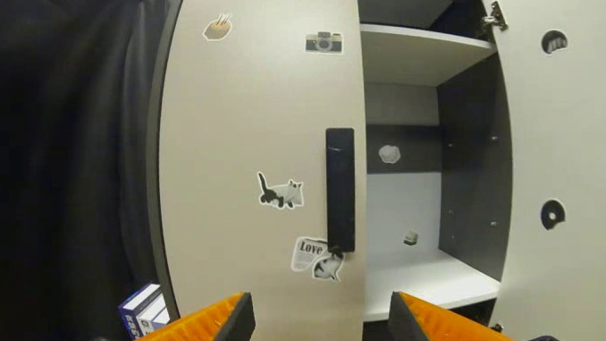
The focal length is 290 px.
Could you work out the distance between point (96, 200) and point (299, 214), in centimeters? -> 67.1 centimeters
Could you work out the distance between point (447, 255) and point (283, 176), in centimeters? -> 46.1 centimeters
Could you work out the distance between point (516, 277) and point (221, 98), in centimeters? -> 49.2 centimeters
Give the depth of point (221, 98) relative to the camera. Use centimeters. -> 32.0 centimeters
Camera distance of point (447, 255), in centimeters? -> 55.2 centimeters
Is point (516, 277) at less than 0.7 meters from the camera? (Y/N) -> Y
